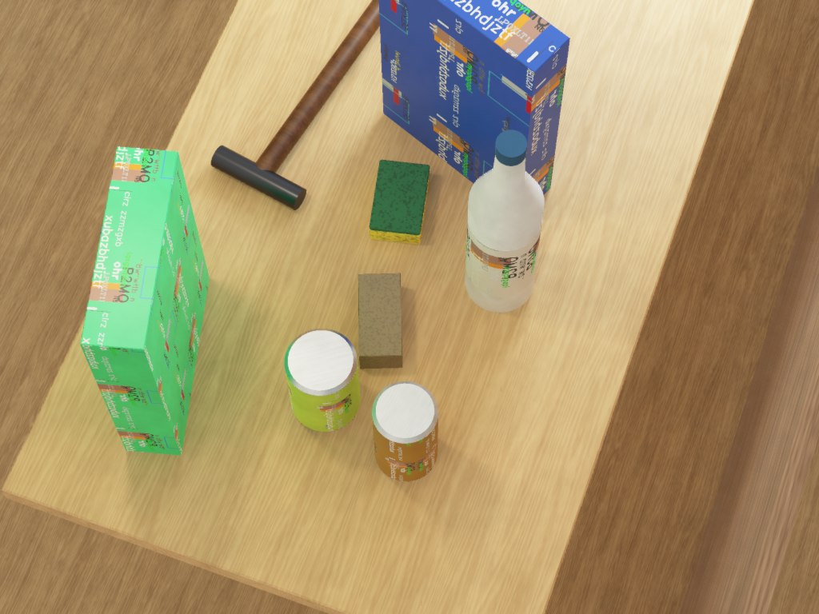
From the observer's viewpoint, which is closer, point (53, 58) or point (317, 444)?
point (317, 444)

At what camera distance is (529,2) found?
2140 mm

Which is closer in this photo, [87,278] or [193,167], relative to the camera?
[193,167]

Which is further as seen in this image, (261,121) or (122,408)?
(261,121)

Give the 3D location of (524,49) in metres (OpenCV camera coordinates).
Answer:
(0.111, -0.249, 1.753)

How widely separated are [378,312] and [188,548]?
0.319 metres

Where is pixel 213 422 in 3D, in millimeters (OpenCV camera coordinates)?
(-208, 122, 1921)

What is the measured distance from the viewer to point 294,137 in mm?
2042

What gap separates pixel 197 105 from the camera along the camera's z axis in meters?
2.084

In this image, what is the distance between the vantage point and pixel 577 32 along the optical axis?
6.962 feet

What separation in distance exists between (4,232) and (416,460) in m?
1.349

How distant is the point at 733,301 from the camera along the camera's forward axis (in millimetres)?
2907

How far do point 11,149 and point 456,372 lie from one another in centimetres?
134.8

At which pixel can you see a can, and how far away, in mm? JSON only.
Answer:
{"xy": [405, 431], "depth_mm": 1785}

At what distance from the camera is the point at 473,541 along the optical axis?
186.4 centimetres

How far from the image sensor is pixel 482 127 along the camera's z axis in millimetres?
1914

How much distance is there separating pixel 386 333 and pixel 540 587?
0.311 metres

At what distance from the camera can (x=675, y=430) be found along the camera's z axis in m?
2.816

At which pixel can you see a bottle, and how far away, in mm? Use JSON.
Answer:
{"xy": [504, 229], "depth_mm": 1799}
